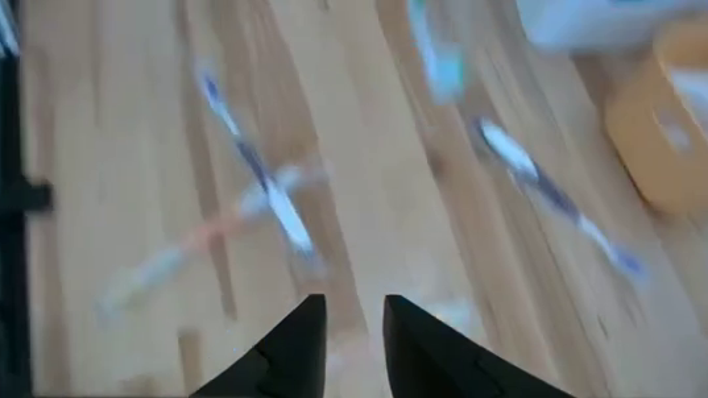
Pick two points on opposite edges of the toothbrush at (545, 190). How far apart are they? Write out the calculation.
True size ≈ 18.4 cm
Edges: (476, 124), (639, 280)
Size in pixels = √((639 - 476)² + (280 - 124)²) = 226 px
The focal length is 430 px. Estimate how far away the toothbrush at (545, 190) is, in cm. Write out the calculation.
Depth = focal length · true size / size in pixels = 430 · 18.4 / 226 = 35.0 cm
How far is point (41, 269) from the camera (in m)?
0.310
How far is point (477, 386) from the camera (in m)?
0.062
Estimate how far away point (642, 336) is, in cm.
32.7
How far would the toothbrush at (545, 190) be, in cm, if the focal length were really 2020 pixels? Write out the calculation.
Depth = focal length · true size / size in pixels = 2020 · 18.4 / 226 = 164.5 cm
